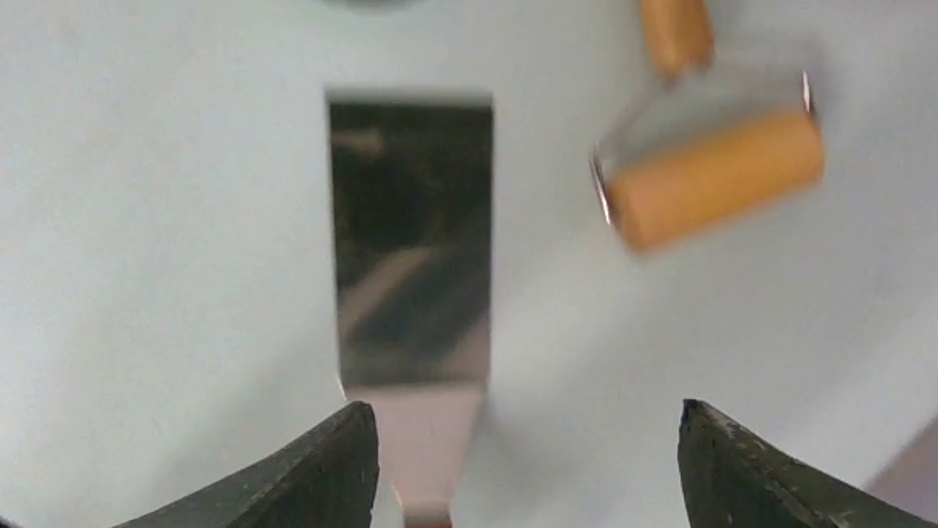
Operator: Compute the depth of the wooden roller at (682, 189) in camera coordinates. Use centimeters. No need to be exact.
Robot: 30
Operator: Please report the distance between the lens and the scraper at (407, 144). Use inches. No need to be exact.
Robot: 12
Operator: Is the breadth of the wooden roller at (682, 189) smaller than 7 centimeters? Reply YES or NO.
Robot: YES.
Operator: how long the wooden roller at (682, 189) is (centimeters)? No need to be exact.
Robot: 10
